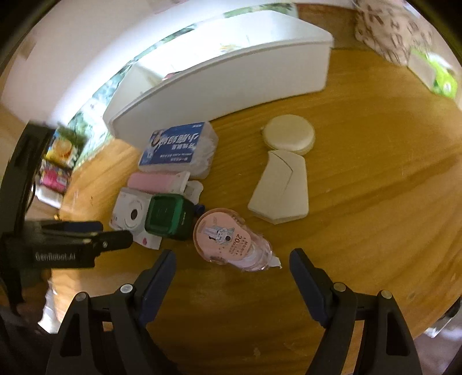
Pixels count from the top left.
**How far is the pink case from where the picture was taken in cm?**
Roughly 14.2 centimetres.

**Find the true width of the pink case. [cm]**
Roughly 3.7 centimetres.

